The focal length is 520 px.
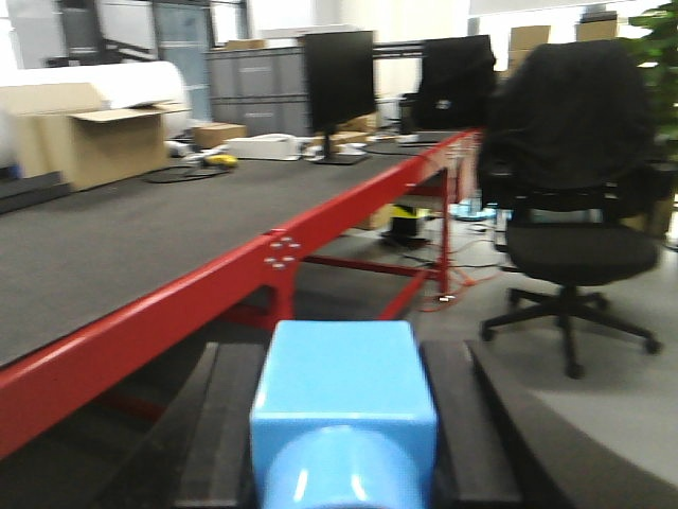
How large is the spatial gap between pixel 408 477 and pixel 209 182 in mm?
1510

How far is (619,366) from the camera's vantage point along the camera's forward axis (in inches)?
92.02

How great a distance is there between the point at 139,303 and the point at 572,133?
208.7 cm

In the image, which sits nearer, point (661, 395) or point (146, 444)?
point (146, 444)

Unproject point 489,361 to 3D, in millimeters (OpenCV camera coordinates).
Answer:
(30, 25, 105)

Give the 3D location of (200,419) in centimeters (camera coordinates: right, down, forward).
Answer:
(-2.3, 3.1, 8.9)

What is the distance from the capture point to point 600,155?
2311 millimetres

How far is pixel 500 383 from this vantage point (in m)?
0.096

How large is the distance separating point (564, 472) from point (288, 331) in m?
0.058

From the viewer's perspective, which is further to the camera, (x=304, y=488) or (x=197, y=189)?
(x=197, y=189)

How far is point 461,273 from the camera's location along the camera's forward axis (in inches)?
131.23

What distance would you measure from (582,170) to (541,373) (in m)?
0.914

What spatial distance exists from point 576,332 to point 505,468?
2.825 m

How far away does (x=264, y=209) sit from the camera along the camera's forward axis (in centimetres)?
122.3

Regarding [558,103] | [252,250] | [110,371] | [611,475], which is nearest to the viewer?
[611,475]

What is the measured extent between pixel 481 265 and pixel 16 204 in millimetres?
2731

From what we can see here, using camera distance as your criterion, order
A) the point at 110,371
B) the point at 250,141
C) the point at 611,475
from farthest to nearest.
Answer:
the point at 250,141 → the point at 110,371 → the point at 611,475

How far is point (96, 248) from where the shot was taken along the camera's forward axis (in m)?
1.000

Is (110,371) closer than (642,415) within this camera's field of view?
Yes

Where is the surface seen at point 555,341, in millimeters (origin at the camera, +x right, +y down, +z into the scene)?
(1050, 509, 2555)

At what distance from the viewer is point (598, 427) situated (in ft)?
6.501

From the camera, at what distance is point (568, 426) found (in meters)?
0.085

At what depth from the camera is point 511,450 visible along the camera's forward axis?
82 mm
